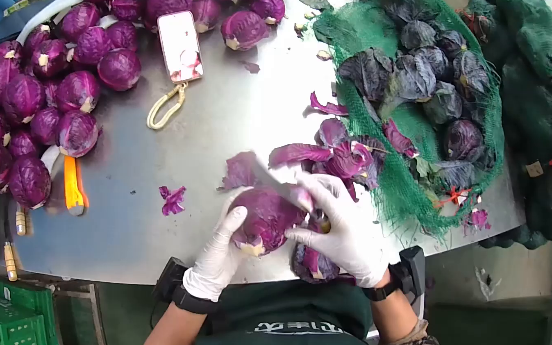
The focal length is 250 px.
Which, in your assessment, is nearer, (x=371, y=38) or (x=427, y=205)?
(x=427, y=205)

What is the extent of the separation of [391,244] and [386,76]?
340 mm

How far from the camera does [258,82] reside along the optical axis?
518mm

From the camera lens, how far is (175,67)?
46.1cm

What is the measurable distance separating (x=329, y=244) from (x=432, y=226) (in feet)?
0.89

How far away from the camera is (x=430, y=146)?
0.53 m

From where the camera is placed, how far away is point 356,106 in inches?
18.93

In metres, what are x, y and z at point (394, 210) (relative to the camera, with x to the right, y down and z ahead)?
(0.227, 0.067, 0.438)

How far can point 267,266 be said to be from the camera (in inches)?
16.06

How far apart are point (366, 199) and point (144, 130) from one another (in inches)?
18.28

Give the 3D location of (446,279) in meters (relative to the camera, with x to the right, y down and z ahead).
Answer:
(1.079, 0.625, 1.192)

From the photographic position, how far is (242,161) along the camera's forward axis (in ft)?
1.49

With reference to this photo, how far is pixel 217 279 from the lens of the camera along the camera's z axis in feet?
0.98

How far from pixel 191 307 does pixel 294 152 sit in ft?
1.02

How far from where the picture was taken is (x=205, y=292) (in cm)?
28.9

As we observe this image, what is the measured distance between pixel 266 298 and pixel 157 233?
0.23 meters

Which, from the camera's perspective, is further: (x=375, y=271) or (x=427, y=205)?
(x=427, y=205)

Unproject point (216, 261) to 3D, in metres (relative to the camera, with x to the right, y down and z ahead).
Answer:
(-0.073, 0.111, 0.294)

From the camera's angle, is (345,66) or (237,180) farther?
(345,66)

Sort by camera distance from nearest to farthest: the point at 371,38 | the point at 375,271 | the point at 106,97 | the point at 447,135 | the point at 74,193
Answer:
the point at 375,271 < the point at 74,193 < the point at 106,97 < the point at 447,135 < the point at 371,38

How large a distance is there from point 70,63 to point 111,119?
0.21 metres

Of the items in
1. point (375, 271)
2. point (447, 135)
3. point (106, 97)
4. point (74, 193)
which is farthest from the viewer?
point (447, 135)

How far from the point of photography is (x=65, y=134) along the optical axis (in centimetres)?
33.5
